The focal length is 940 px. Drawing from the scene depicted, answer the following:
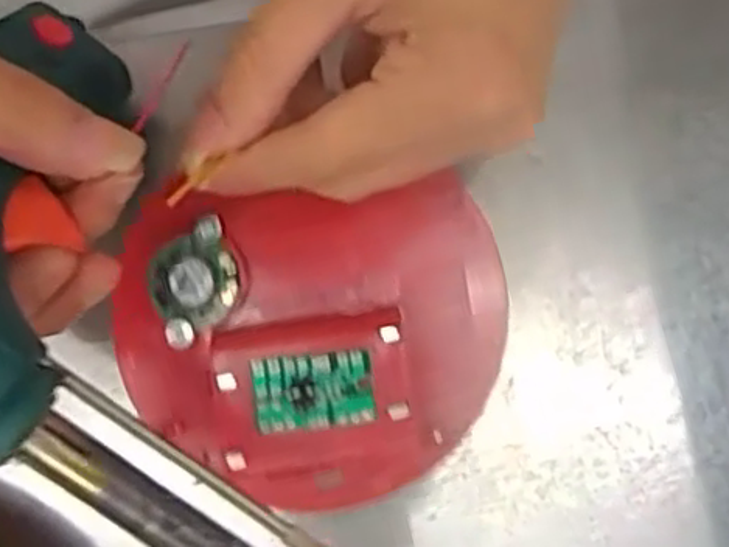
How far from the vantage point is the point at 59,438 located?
20.5cm

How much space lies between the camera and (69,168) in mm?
234

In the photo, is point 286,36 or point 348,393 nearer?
point 286,36

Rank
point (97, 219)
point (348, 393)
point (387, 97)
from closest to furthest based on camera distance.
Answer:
point (387, 97) < point (97, 219) < point (348, 393)

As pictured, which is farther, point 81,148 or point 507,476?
point 507,476

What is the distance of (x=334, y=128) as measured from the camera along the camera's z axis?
0.227 m

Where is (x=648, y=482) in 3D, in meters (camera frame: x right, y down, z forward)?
(0.179, 0.132, 0.587)

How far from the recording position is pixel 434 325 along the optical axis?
1.008 ft

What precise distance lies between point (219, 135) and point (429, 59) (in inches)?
2.36

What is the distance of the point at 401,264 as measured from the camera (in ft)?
1.023

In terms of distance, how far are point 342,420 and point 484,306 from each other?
5.9 centimetres

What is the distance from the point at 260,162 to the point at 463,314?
9.7 centimetres

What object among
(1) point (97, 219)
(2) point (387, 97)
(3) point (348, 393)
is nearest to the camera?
(2) point (387, 97)

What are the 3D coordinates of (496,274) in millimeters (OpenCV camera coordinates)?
(43, 0, 301)

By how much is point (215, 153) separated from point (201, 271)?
0.061 metres

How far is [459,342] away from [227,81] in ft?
0.379

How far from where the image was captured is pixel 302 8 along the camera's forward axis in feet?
0.768

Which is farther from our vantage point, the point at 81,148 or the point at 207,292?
the point at 207,292

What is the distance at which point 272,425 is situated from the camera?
0.285 m

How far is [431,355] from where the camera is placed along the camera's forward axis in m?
0.306

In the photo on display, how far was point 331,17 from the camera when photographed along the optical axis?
0.232 meters

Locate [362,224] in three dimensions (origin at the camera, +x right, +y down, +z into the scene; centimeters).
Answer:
(0.0, -1.6, 31.6)

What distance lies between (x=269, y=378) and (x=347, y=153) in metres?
0.087
